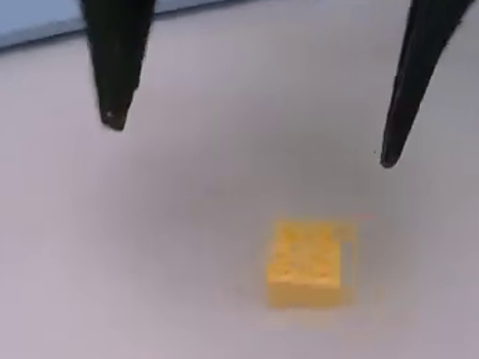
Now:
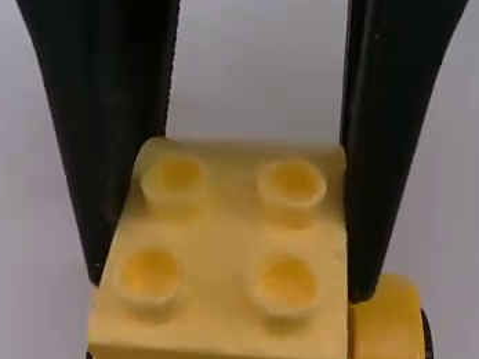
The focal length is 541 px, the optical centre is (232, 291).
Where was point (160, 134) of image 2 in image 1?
moved
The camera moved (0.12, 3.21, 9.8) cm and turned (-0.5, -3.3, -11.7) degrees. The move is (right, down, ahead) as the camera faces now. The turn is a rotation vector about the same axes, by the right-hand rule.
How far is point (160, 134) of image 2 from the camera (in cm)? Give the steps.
Same point in image 1: it moved, so can't triangulate
Estimated depth ≈ 9.7 cm
